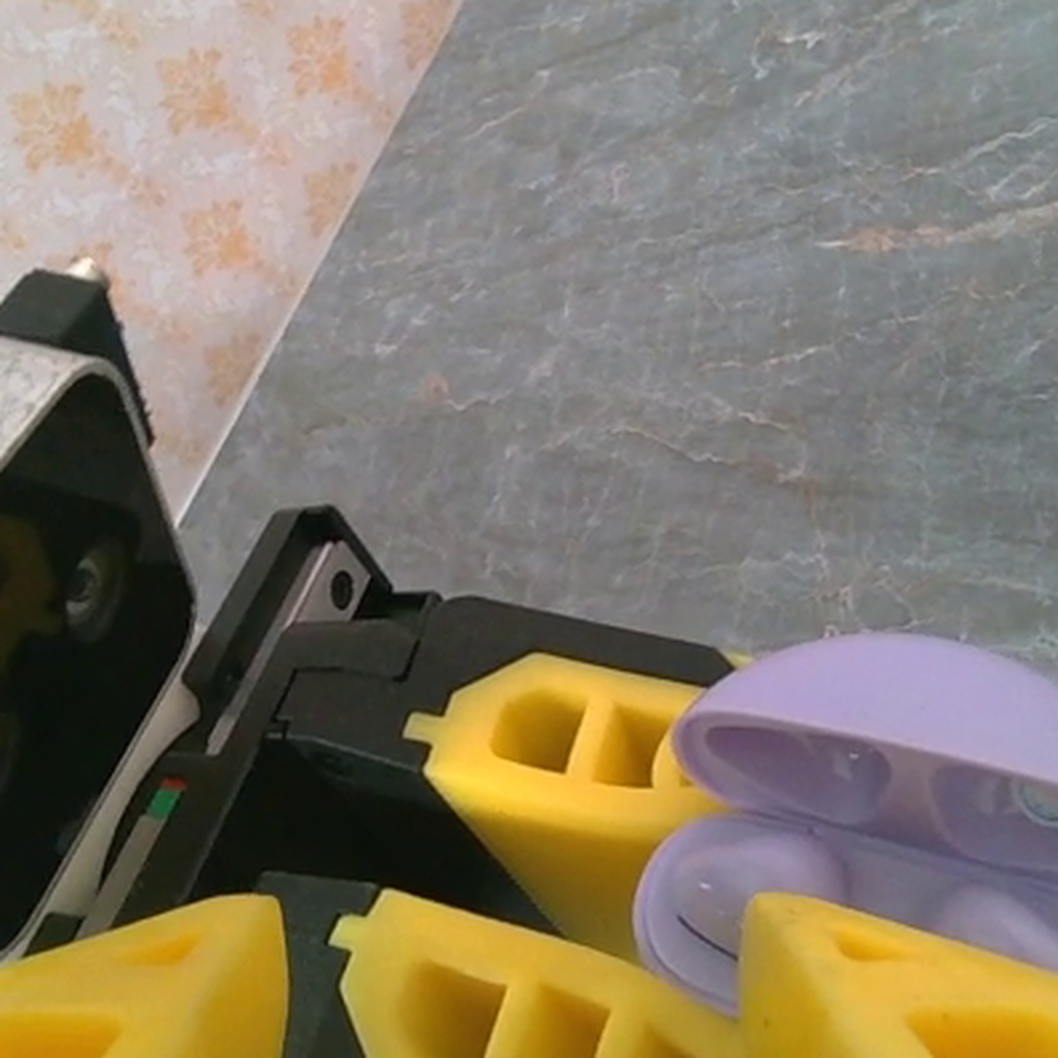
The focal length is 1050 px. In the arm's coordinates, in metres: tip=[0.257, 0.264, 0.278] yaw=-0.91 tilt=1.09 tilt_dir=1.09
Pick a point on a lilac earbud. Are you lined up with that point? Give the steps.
Lilac earbud: at (720, 878)
Where the gripper would land if it went straight down: (603, 954)
Offset right in the image ≈ 0.011 m
Offset up in the image ≈ 0.006 m
Image right, in the arm's axes = (cos(yaw), sin(yaw)) = (cos(-0.91), sin(-0.91)) = (0.614, -0.790)
Image up, in the arm's axes = (-sin(yaw), cos(yaw)) = (0.790, 0.614)
Move = offset right × image right + offset up × image up = 0.011 × (0.614, -0.790) + 0.006 × (0.790, 0.614) = (0.011, -0.005) m
Target = tip + move = (0.257, 0.264) + (0.011, -0.005) = (0.268, 0.259) m
Distance to move = √(0.011² + (-0.005)²) = 0.012 m
Lined up (within 0.02 m)? 0.012 < 0.02, so yes
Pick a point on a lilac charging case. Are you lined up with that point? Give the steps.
Lilac charging case: at (915, 782)
Where the gripper would land if it went straight down: (603, 954)
Offset right in the image ≈ 0.030 m
Offset up in the image ≈ 0.014 m
Image right, in the arm's axes = (cos(yaw), sin(yaw)) = (cos(-0.91), sin(-0.91)) = (0.614, -0.790)
Image up, in the arm's axes = (-sin(yaw), cos(yaw)) = (0.790, 0.614)
Move = offset right × image right + offset up × image up = 0.030 × (0.614, -0.790) + 0.014 × (0.790, 0.614) = (0.029, -0.015) m
Target = tip + move = (0.257, 0.264) + (0.029, -0.015) = (0.286, 0.249) m
Distance to move = √(0.029² + (-0.015)²) = 0.033 m
Lined up (within 0.02 m)? 0.033 ≥ 0.02, so no
